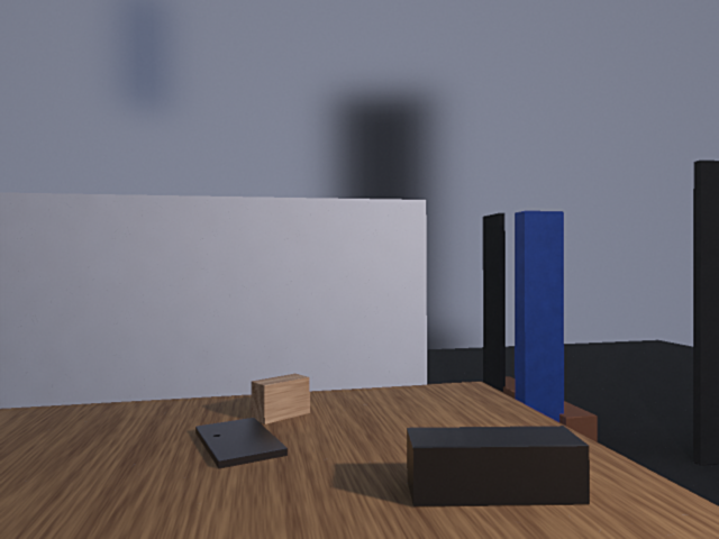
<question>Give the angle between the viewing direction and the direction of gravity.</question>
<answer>89 deg</answer>
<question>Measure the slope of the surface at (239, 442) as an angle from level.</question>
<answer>0 deg</answer>
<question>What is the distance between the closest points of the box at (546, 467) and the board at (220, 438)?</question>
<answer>0.13 meters</answer>
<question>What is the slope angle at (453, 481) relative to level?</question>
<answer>90 deg</answer>
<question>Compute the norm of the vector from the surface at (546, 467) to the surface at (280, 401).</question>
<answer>0.33 meters</answer>
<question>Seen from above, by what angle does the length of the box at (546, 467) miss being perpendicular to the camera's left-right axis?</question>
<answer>89 deg</answer>
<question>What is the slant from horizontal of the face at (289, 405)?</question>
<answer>90 deg</answer>
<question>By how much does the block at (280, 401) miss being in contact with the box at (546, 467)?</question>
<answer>0.22 meters</answer>
